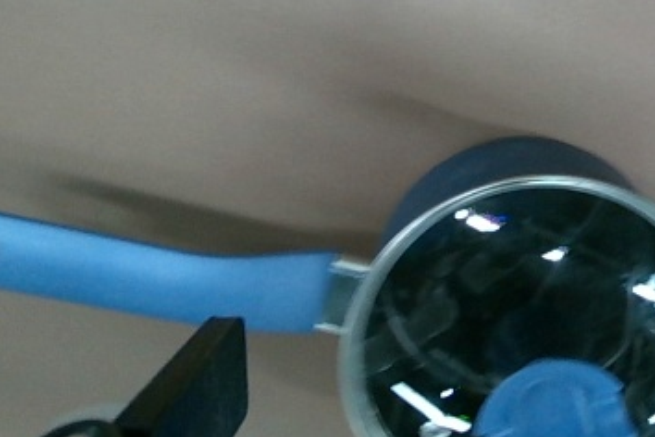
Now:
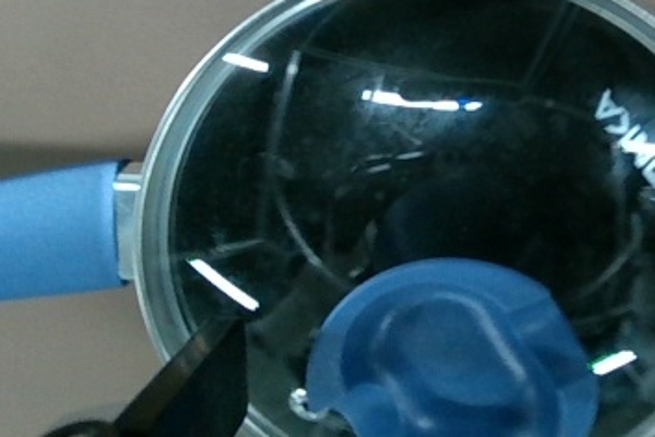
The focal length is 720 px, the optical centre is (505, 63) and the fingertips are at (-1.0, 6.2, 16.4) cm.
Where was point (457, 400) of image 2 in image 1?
out of view
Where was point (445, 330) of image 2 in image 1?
[551, 400]
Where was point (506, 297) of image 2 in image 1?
[590, 383]
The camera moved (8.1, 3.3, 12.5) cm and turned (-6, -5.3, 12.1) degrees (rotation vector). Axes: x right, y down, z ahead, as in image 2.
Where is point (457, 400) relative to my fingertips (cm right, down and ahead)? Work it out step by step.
In image 1: out of view, so can't triangulate
Estimated depth ≈ 15.0 cm
Right of the camera = (x - centre x) · depth / focal length = (457 - 505) · 15.0 / 720 = -1.0 cm
Down from the camera = (y - centre y) · depth / focal length = (400 - 63) · 15.0 / 720 = 7.0 cm
Offset = (right, down, depth) - fingertips = (-1.0, 7.0, 15.0) - (-1.0, 6.2, 16.4) = (0.0, 0.8, -1.4) cm
Between the fingers? yes
